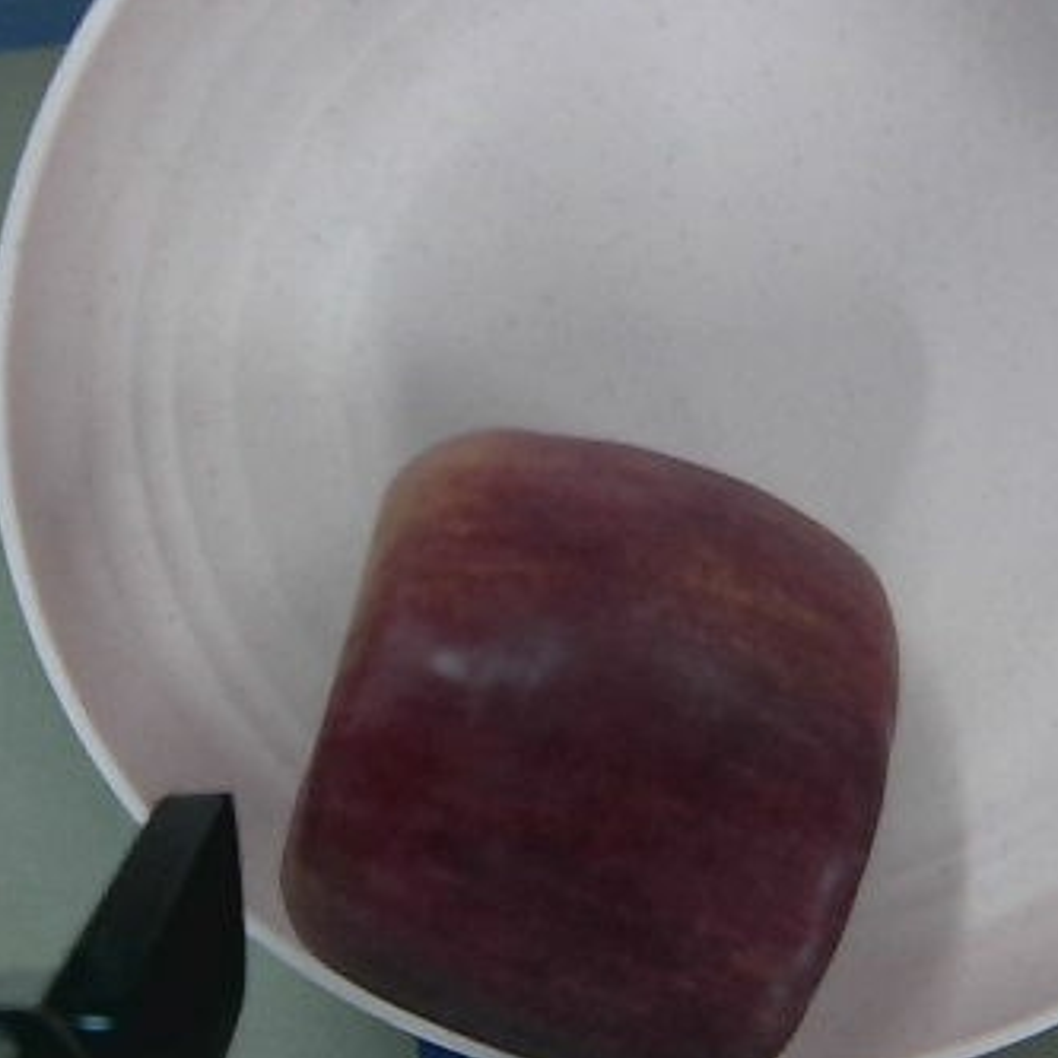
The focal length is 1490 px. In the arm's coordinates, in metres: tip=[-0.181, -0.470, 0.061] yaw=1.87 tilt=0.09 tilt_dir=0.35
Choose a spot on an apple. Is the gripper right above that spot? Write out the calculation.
Apple: pixel (589, 808)
Where the gripper would land: (683, 827)
Offset right in the picture ~ -0.010 m
Offset up in the picture ~ 0.007 m
Picture right, in the arm's axes = (cos(yaw), sin(yaw)) = (cos(1.87), sin(1.87)) = (-0.295, 0.956)
Picture up, in the arm's axes = (-sin(yaw), cos(yaw)) = (-0.956, -0.295)
Move = offset right * picture right + offset up * picture up = -0.010 * (-0.295, 0.956) + 0.007 * (-0.956, -0.295) = (-0.004, -0.012) m
New position = tip + move = (-0.181, -0.470) + (-0.004, -0.012) = (-0.185, -0.482) m
Distance to move = sqrt((-0.004)**2 + (-0.012)**2) = 0.013 m
Lined up (within 0.02 m)? 0.013 < 0.02, so yes
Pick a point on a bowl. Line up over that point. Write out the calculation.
Bowl: pixel (913, 122)
Where the gripper would land: (683, 827)
Offset right in the picture ~ 0.035 m
Offset up in the picture ~ 0.068 m
Picture right, in the arm's axes = (cos(yaw), sin(yaw)) = (cos(1.87), sin(1.87)) = (-0.295, 0.956)
Picture up, in the arm's axes = (-sin(yaw), cos(yaw)) = (-0.956, -0.295)
Move = offset right * picture right + offset up * picture up = 0.035 * (-0.295, 0.956) + 0.068 * (-0.956, -0.295) = (-0.075, 0.013) m
New position = tip + move = (-0.181, -0.470) + (-0.075, 0.013) = (-0.256, -0.457) m
Distance to move = sqrt((-0.075)**2 + 0.013**2) = 0.076 m
Lined up before moving (within 0.02 m)? 0.076 >= 0.02, so no
